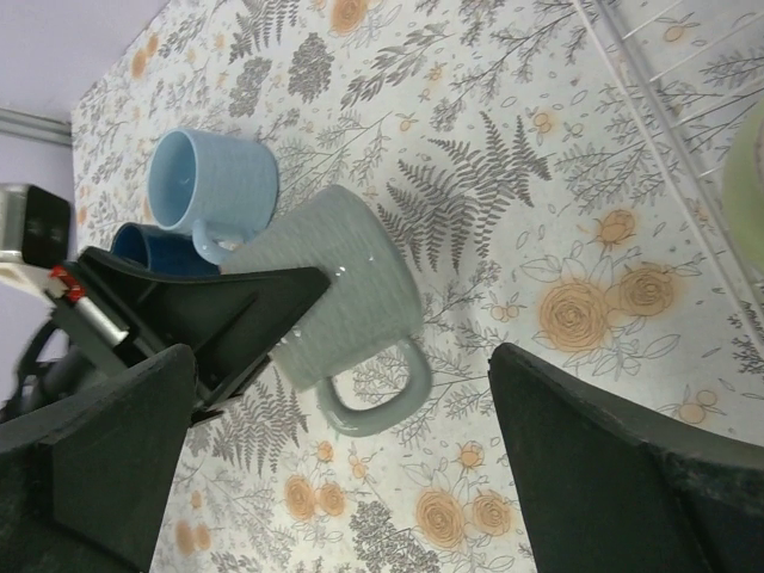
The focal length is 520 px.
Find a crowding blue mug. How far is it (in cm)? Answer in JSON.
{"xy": [211, 172], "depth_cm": 43.9}
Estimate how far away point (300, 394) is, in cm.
46.5
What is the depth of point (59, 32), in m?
0.670
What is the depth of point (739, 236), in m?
0.163
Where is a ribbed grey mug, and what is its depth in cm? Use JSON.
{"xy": [367, 316], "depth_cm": 26.3}
